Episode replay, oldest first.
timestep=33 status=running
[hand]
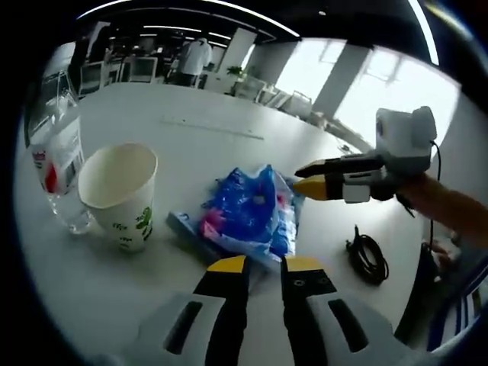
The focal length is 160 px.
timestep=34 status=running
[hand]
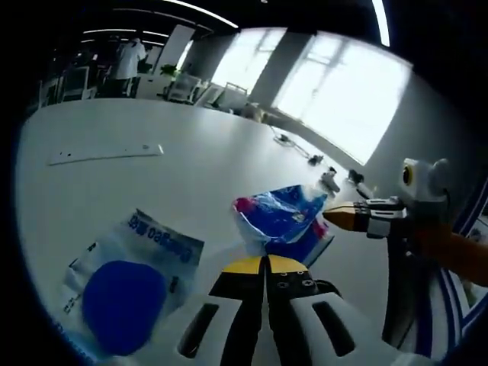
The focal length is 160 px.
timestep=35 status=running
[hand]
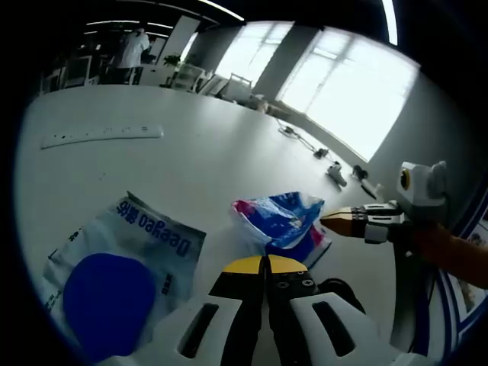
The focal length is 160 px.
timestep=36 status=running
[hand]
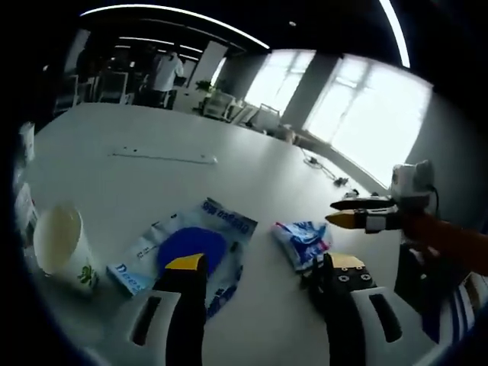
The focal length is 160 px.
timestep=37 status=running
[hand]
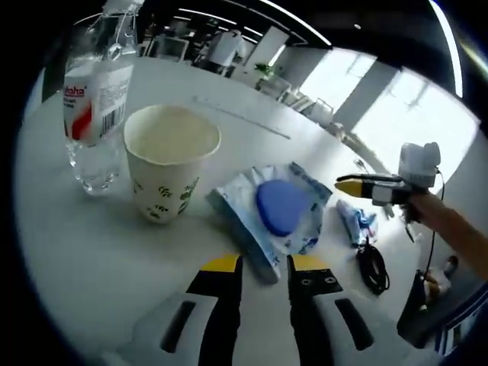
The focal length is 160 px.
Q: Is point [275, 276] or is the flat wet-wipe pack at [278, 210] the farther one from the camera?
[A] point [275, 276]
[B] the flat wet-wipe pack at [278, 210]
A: [B]
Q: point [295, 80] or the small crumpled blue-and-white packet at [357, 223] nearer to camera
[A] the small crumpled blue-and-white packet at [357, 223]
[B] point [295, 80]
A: [A]
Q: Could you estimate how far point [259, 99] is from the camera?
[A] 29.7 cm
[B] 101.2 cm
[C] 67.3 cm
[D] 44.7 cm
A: [C]
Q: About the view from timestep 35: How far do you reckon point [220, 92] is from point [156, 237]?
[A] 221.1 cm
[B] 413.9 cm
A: [A]
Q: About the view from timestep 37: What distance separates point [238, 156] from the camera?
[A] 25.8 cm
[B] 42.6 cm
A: [A]
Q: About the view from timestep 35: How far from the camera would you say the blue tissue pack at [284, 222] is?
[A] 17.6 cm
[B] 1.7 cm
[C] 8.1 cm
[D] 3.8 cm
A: [A]
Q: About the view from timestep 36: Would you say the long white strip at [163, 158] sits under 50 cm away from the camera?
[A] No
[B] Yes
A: [B]
